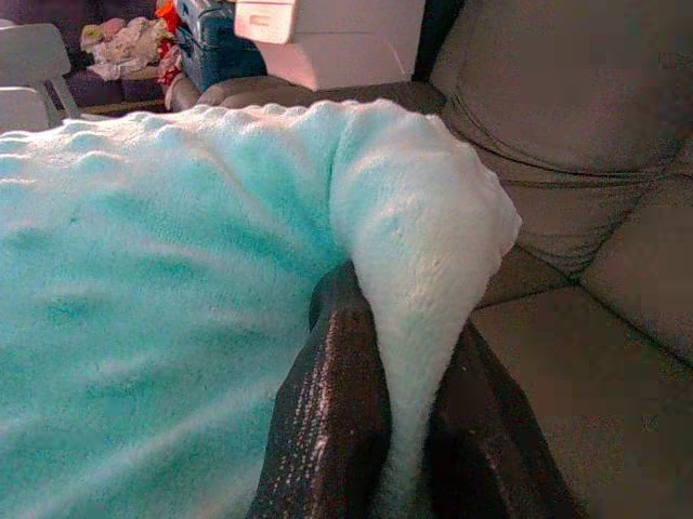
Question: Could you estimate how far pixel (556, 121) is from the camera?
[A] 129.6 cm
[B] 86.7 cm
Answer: [B]

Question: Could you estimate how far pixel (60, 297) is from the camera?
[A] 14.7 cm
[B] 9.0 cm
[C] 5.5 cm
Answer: [B]

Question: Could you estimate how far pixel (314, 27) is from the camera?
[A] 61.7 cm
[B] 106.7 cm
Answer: [B]

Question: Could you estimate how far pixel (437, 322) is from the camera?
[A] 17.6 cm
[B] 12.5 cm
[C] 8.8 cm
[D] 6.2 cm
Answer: [D]

